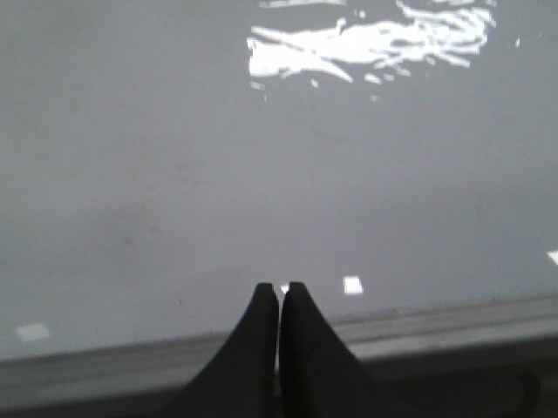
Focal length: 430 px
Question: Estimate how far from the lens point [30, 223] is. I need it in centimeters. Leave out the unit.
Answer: 19.4

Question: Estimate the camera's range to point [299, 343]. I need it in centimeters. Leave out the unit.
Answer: 8.3

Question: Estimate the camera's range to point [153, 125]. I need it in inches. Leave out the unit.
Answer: 8.1

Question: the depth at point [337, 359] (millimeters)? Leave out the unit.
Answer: 78

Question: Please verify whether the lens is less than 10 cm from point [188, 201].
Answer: No

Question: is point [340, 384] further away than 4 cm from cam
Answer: Yes

